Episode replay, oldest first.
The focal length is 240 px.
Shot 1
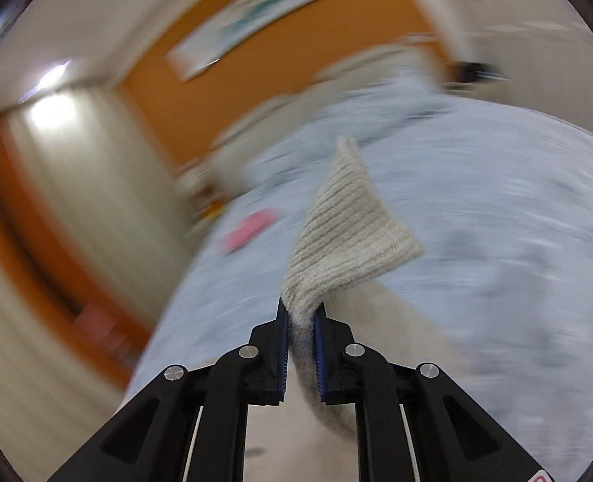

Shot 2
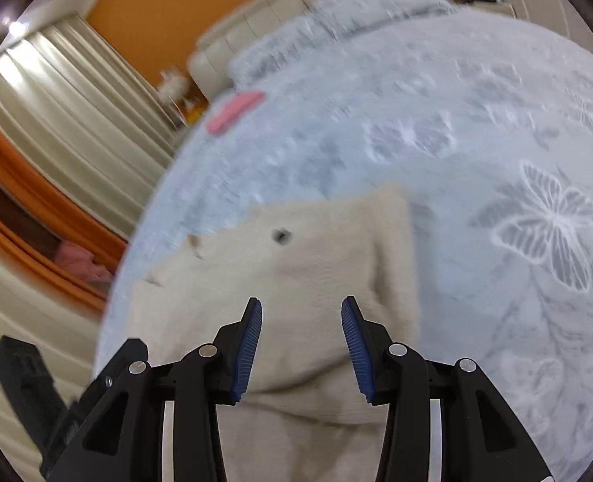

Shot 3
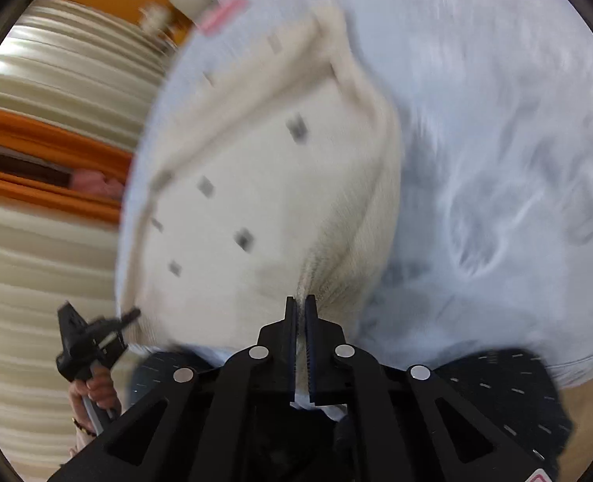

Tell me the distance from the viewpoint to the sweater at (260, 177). 25.4 cm
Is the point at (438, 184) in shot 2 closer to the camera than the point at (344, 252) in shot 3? no
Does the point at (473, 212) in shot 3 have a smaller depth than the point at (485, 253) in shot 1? yes
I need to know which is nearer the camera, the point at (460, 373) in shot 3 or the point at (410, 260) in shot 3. the point at (460, 373) in shot 3
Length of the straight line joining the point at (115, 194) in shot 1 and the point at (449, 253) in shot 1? 195.2 cm
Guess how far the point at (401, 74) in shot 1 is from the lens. 102.3 cm
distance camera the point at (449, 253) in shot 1 34.8 cm
